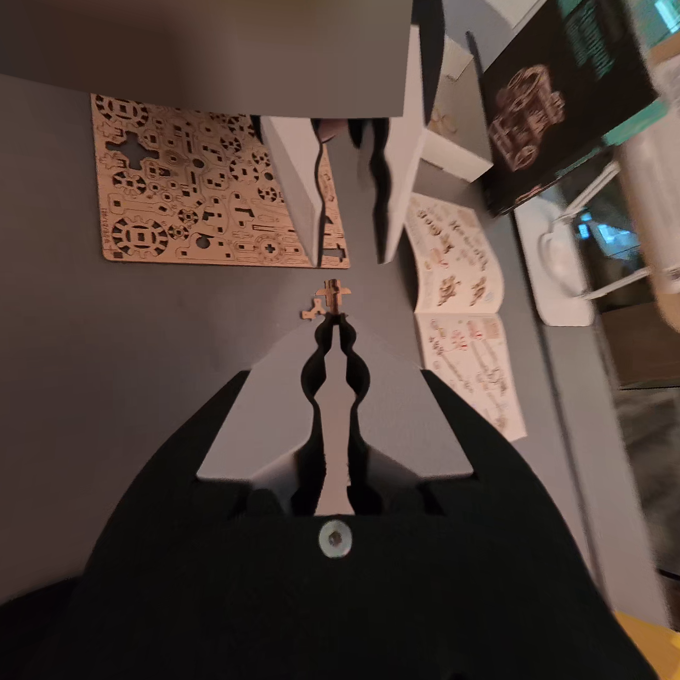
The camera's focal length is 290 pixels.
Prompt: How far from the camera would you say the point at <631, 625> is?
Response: 25.5 centimeters, roughly.

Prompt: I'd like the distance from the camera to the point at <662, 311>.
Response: It's 30.9 centimeters away.

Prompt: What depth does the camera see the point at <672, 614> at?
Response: Around 180.9 centimeters.

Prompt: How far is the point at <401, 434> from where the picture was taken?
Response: Around 7.4 centimeters.

